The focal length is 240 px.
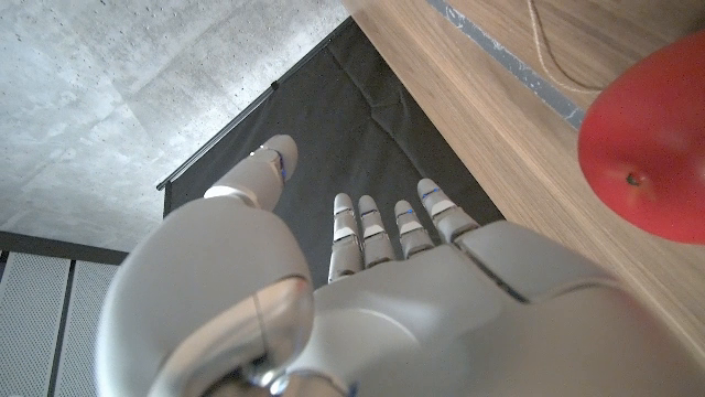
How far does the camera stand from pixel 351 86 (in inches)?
27.94

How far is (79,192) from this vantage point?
38.86 inches

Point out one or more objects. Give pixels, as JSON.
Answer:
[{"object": "ball", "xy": [650, 145]}]

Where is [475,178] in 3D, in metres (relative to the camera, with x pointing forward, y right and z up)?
(0.470, 0.246, 0.048)

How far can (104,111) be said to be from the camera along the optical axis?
0.81 meters

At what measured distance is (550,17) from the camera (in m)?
0.18

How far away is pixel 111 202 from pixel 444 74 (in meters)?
1.38

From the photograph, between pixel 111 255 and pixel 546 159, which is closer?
pixel 546 159

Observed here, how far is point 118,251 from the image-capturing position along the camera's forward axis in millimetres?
1241

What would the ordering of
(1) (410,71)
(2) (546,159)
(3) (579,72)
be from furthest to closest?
1. (1) (410,71)
2. (2) (546,159)
3. (3) (579,72)

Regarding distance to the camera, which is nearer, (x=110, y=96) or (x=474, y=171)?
(x=474, y=171)

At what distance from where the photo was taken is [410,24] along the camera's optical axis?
1.330 ft

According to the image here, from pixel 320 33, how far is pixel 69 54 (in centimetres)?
72.0

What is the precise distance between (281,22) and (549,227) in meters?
0.90

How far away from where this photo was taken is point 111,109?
815mm

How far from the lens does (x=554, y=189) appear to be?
270mm

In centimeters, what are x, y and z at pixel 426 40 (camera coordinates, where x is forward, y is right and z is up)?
(37.6, 12.2, 23.2)

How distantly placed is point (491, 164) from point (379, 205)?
0.22m
